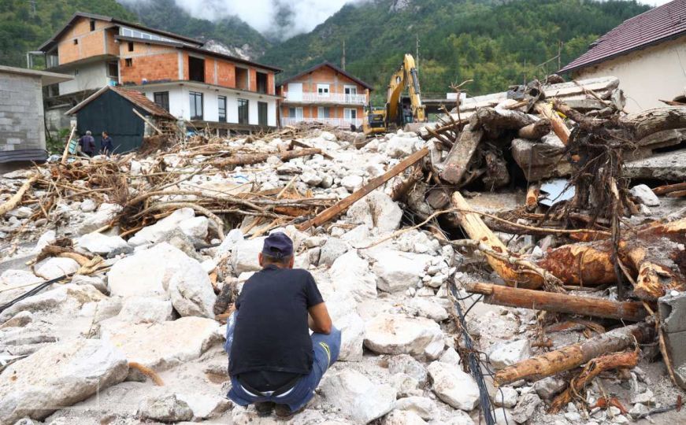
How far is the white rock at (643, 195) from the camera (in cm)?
553.9
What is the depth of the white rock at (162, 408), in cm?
247.3
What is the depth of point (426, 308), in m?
4.22
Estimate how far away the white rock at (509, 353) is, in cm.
353.7
